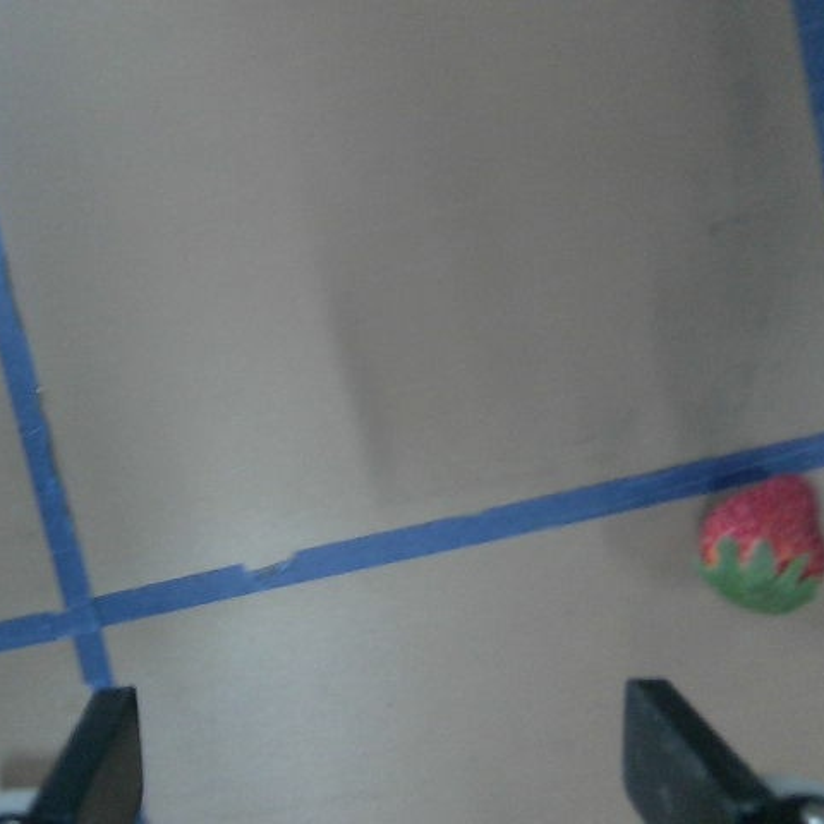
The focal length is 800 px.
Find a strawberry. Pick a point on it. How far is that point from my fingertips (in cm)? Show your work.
Where the fingertips would meet: pixel (377, 702), depth ≈ 16.0 cm
Strawberry: pixel (763, 545), depth ≈ 20.6 cm
Ahead = object depth - fingertip depth = 20.6 - 16.0 = 4.6 cm
Right of the fingertips ≈ 10.3 cm
Down from the fingertips ≈ -2.4 cm
Total distance = sqrt(ahead^2 + right^2 + down^2) = sqrt(4.6^2 + 10.3^2 + (-2.4)^2) = 11.5 cm
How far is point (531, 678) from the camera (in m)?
0.241
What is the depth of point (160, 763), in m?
0.254
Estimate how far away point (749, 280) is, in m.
0.223
